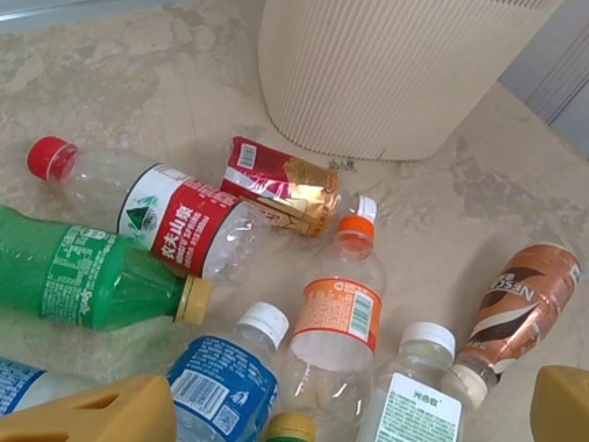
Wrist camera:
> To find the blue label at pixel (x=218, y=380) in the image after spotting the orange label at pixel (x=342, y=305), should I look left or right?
Left.
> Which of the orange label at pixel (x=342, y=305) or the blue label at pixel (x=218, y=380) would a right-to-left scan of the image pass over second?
The blue label.
